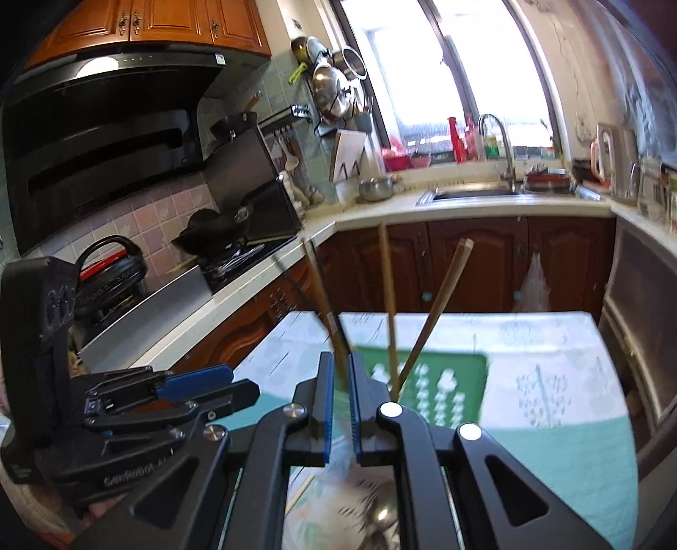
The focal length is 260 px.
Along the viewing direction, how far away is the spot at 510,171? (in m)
1.074 m.
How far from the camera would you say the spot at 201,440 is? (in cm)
About 6.2 cm.
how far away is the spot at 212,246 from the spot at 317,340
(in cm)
Best guess: 54.5 cm.
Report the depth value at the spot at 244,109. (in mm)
Somewhere near 955 mm.
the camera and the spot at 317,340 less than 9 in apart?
No.
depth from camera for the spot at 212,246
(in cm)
Looks like 79.5 cm.
